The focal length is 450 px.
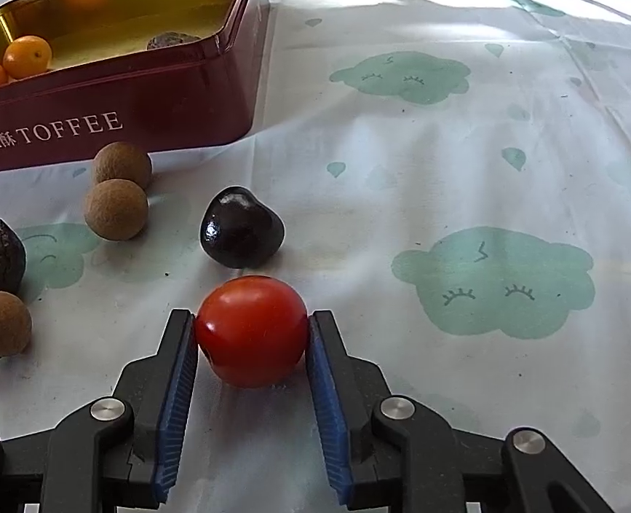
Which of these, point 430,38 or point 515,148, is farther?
point 430,38

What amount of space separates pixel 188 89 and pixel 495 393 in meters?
0.16

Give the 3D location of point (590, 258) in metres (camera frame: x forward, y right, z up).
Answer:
(0.141, 0.100, -0.003)

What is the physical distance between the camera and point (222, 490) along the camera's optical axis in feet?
0.35

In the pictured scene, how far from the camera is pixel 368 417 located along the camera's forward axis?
0.08 metres

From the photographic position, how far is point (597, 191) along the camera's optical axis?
0.16 meters

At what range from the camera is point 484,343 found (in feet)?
0.42

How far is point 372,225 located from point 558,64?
16.5cm

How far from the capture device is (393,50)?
230mm

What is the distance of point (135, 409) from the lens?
0.259 feet

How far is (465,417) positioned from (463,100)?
14.7 cm

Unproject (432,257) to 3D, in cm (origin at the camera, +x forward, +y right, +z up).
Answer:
(14.8, 4.0, -0.1)

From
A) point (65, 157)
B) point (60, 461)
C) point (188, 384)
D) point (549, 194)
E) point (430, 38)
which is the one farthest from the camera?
point (430, 38)

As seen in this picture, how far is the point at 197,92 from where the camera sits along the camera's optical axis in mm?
171

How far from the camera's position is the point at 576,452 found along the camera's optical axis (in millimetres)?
104

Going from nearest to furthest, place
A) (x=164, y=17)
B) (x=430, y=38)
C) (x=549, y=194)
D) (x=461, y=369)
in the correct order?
(x=461, y=369) → (x=549, y=194) → (x=430, y=38) → (x=164, y=17)

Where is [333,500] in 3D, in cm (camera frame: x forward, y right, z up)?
(10.5, 0.7, -6.4)

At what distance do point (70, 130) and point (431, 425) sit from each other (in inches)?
7.64

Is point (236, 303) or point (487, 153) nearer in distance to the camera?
point (236, 303)

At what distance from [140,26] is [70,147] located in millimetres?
157

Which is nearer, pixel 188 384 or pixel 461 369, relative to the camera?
pixel 188 384

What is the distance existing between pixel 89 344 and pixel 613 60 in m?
0.32

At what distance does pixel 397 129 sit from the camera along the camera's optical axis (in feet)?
0.62
